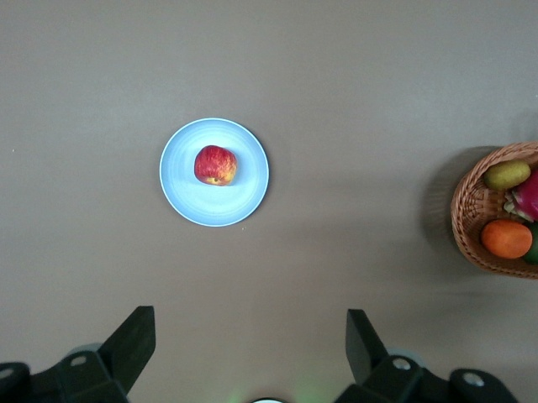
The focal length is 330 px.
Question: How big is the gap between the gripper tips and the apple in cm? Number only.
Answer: 39.9

